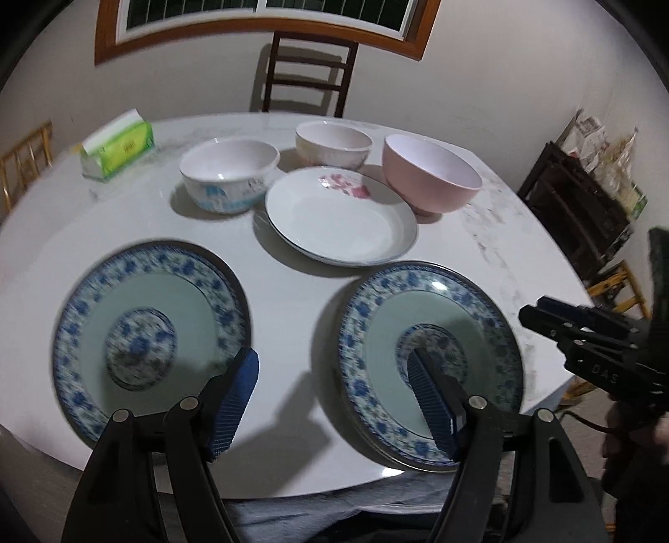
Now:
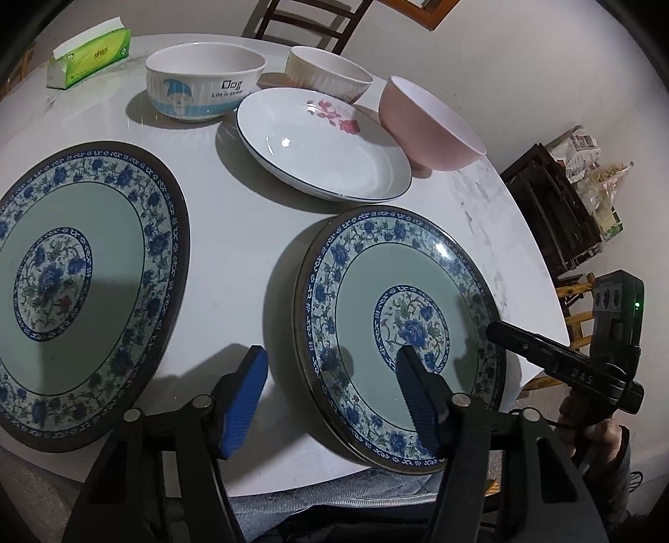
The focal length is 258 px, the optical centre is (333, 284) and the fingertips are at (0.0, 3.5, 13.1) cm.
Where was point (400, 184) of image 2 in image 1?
[409, 237]
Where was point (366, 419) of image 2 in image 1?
[393, 430]
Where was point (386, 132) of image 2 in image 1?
[392, 191]
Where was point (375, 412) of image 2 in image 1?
[401, 425]
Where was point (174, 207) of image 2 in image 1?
[234, 291]
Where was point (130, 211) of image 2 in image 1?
[199, 295]
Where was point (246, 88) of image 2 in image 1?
[268, 179]
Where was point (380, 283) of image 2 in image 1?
[399, 325]
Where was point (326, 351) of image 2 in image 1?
[358, 382]
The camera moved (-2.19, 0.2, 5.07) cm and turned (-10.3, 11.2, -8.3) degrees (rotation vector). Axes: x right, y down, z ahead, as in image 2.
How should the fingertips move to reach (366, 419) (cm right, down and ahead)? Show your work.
Match in image 1: (393, 430)
Lens distortion: too large to triangulate
Depth by eye ≈ 12.8 cm
Right of the camera ≈ 1.9 cm
Down from the camera ≈ 7.5 cm
Offset = (right, down, depth) - fingertips = (1.9, 7.5, 12.8) - (0.0, 3.5, 13.1) = (1.9, 4.0, -0.3) cm
Would closing now pinch that exact spot? no
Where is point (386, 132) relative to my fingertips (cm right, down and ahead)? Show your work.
Match in image 1: (392, 191)
Lens distortion: too large to triangulate
Depth by eye ≈ 24.7 cm
Right of the camera ≈ 5.9 cm
Down from the camera ≈ -16.9 cm
Offset = (right, down, depth) - fingertips = (5.9, -16.9, 24.7) - (0.0, 3.5, 13.1) = (5.9, -20.4, 11.6) cm
Would closing now pinch that exact spot? no
